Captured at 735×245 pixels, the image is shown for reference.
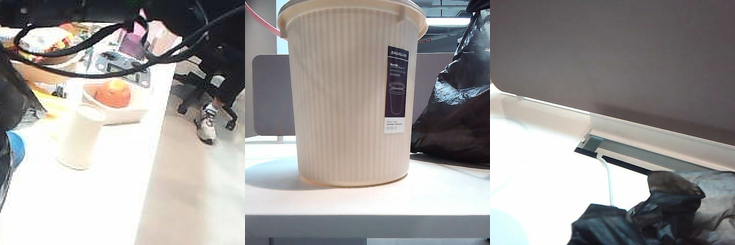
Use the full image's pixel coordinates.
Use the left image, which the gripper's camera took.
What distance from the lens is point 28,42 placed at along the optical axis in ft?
3.318

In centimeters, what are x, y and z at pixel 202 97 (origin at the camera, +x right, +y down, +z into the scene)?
(59.4, -18.3, 385.4)

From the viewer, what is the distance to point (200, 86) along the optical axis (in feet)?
12.431

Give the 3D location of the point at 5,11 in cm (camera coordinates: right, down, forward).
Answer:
(-8.6, -8.2, 37.9)

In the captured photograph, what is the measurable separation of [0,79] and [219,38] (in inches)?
6.77

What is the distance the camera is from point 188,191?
2.673 meters

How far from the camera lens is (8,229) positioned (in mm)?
733

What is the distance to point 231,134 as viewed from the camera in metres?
3.589

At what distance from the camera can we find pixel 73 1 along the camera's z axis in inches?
15.46

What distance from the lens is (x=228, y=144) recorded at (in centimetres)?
340.6

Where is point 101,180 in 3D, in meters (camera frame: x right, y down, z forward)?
(-0.037, 0.101, 0.930)

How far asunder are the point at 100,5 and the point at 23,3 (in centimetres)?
5.9

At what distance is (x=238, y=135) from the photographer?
11.861 ft

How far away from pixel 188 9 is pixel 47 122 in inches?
24.99

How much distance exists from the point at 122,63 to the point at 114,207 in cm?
56.5

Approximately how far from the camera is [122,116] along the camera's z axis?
114.2cm

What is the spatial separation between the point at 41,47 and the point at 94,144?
0.231m
